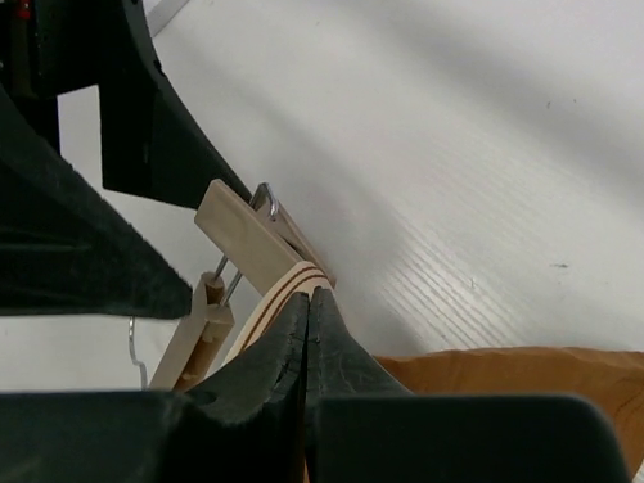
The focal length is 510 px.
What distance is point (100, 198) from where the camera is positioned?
0.513 ft

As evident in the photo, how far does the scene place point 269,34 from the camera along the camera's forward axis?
0.398 metres

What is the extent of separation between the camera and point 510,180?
294mm

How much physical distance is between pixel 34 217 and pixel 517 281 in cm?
23.2

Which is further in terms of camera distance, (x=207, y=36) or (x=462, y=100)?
(x=207, y=36)

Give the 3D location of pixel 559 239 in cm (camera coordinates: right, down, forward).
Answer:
(13.0, -0.1, 27.5)

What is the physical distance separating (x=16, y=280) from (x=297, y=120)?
0.783 feet

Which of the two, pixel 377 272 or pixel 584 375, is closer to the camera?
pixel 584 375

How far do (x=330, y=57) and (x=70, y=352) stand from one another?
29.2 centimetres

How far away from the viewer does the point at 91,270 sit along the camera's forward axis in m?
0.159

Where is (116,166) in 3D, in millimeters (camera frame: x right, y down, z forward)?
(-99, -36, 245)

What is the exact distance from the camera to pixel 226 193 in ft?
0.584

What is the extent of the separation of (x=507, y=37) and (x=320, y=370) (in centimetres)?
30.3

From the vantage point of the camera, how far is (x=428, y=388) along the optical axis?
10.83 inches

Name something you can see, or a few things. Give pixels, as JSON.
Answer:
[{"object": "waistband", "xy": [283, 290]}]

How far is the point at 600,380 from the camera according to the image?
242 mm

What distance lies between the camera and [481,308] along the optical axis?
0.280 metres

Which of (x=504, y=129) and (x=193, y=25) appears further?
(x=193, y=25)
